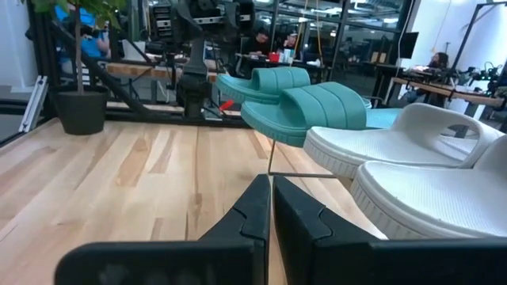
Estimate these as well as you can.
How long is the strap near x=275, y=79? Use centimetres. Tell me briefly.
close to 8.7 cm

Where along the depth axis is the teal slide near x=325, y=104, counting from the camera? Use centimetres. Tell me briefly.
The camera is 30.1 cm from the teal slide near x=325, y=104.

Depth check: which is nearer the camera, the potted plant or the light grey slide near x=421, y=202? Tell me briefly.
Looks like the light grey slide.

